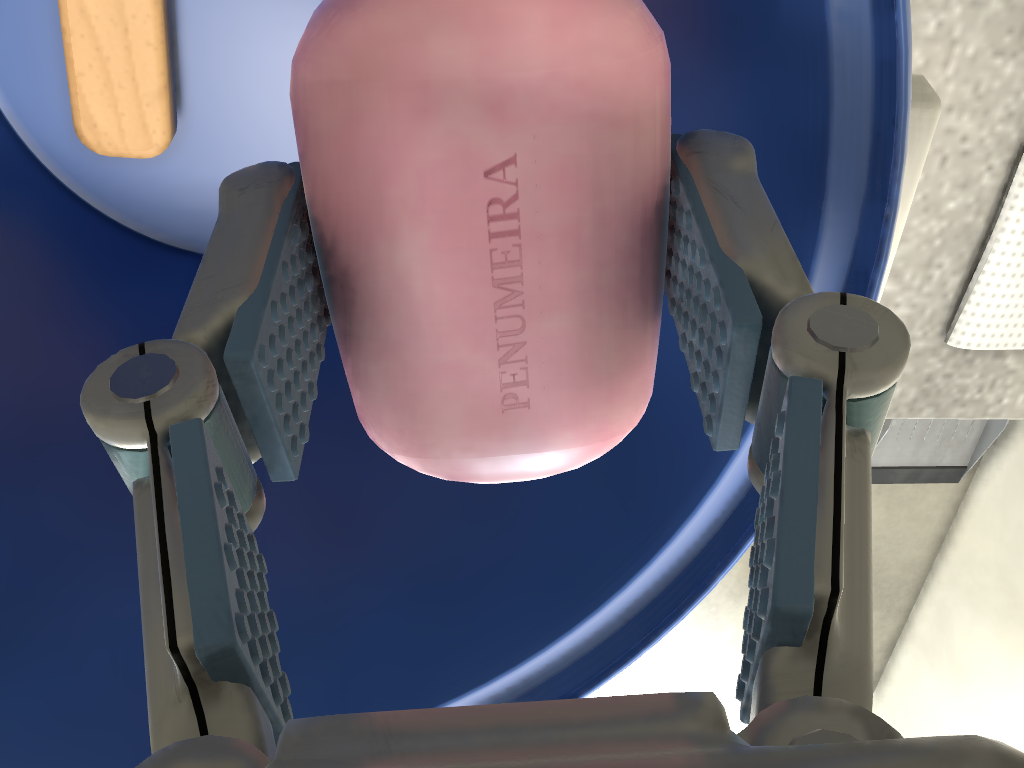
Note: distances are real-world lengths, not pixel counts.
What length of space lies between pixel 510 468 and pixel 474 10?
0.07m

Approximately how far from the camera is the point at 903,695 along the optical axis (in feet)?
6.60

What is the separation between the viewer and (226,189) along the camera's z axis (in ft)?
0.43

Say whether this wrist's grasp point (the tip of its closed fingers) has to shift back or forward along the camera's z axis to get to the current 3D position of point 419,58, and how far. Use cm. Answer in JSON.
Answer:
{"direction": "back", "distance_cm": 2.8}

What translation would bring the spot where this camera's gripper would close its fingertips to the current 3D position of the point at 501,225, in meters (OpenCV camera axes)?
(0.002, -0.003, -0.014)

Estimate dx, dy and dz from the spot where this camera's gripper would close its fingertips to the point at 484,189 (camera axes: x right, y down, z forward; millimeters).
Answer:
(-1, -7, -17)

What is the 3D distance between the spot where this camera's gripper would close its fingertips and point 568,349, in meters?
0.02

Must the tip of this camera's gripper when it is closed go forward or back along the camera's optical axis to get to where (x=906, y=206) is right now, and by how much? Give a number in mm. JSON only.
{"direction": "forward", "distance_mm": 39}

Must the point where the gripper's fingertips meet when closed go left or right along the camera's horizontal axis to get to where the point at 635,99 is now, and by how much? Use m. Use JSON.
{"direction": "right", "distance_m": 0.019}

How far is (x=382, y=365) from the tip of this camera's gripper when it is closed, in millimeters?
23

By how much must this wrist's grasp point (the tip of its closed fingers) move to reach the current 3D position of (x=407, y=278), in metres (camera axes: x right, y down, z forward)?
(-0.012, 0.004, -0.009)

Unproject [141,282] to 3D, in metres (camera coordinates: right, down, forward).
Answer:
(-0.154, -0.042, 0.371)

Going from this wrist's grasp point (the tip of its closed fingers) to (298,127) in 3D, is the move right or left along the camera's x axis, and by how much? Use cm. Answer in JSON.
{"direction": "left", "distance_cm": 2.5}

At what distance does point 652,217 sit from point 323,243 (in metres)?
0.05

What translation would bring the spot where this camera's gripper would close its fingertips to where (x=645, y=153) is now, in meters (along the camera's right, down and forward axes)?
(0.021, -0.012, -0.015)

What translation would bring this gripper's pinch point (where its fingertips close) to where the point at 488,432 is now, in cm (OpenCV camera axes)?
(-0.1, 2.7, 0.9)

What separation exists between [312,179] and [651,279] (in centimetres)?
5.1

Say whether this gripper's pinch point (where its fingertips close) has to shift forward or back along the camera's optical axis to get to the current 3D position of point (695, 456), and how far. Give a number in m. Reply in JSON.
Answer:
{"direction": "forward", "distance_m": 0.069}

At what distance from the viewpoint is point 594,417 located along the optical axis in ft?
0.47

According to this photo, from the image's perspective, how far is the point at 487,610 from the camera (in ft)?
0.76
